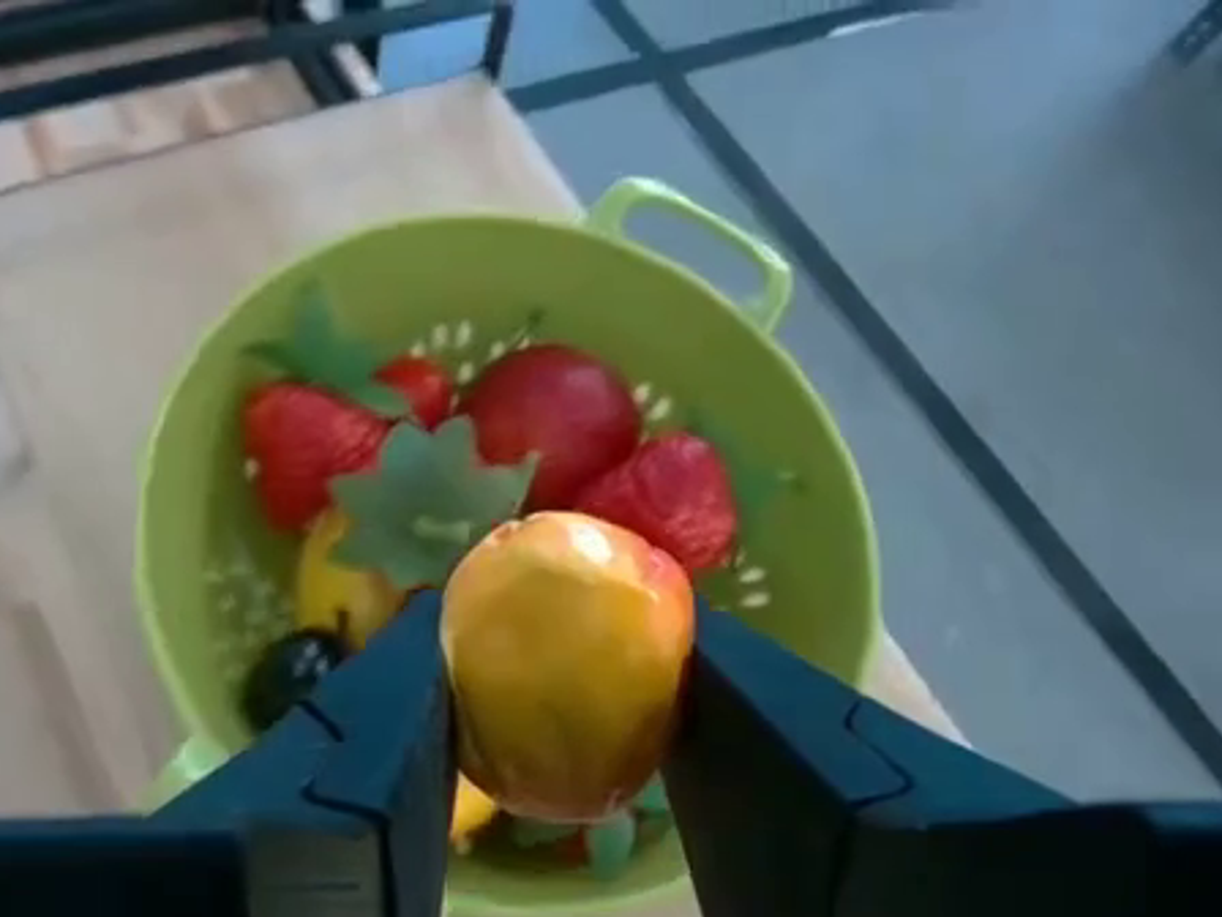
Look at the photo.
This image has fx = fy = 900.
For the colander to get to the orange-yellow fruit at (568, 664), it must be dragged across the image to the left.
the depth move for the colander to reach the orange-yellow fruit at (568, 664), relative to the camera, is closer
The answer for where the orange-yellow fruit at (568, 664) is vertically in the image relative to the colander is down.
